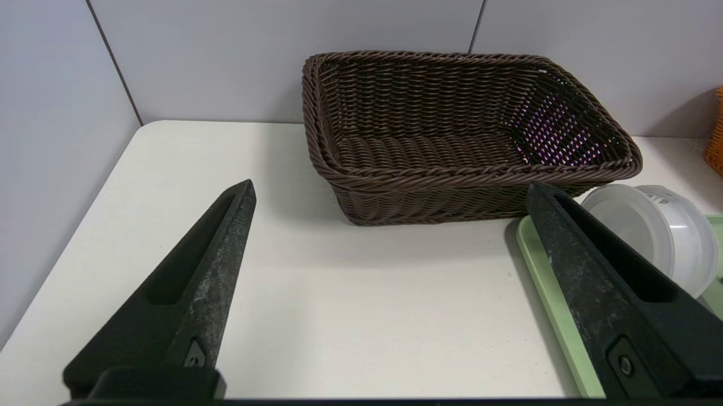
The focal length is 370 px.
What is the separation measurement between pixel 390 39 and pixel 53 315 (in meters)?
0.41

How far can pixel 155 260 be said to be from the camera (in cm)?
33.2

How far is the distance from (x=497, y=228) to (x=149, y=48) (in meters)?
0.43

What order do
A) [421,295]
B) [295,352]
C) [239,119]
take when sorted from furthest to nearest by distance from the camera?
[239,119]
[421,295]
[295,352]

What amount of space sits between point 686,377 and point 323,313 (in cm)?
26.8

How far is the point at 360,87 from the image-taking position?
1.387 feet

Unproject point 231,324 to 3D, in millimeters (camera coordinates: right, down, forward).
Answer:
(-103, 101, 295)

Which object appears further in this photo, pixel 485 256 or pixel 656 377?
pixel 485 256

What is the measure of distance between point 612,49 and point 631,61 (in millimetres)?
35

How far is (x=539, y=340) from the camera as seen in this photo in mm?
302

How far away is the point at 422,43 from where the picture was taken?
0.42m

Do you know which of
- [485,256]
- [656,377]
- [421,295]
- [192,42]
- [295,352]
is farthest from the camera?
[192,42]

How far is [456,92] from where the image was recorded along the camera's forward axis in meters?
0.44

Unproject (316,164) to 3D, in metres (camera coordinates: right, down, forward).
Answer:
(-0.033, -0.028, 0.286)

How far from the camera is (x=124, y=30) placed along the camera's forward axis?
38.8 cm

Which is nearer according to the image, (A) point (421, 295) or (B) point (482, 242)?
(A) point (421, 295)

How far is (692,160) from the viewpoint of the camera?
497 millimetres

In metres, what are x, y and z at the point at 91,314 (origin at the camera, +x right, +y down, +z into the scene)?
(-0.217, 0.093, 0.294)

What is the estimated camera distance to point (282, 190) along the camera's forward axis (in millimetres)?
400

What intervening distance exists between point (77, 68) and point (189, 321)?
400 mm

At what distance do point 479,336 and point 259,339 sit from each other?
18.0 cm

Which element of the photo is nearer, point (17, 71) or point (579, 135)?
point (17, 71)

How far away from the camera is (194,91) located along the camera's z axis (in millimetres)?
446
